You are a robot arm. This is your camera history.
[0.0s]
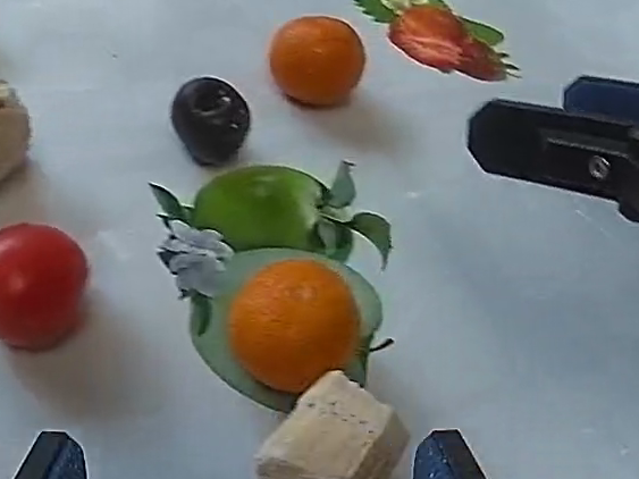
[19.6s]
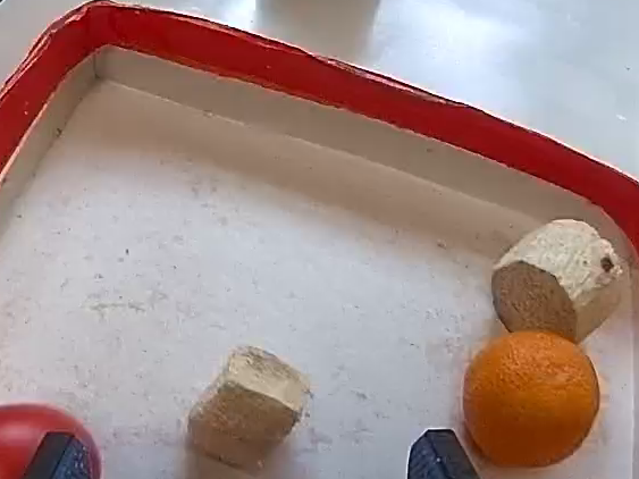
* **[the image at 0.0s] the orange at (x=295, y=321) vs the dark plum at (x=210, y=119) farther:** dark plum
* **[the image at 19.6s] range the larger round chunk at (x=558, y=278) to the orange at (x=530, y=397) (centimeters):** 3.2
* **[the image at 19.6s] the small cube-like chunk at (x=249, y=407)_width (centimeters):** 2.0
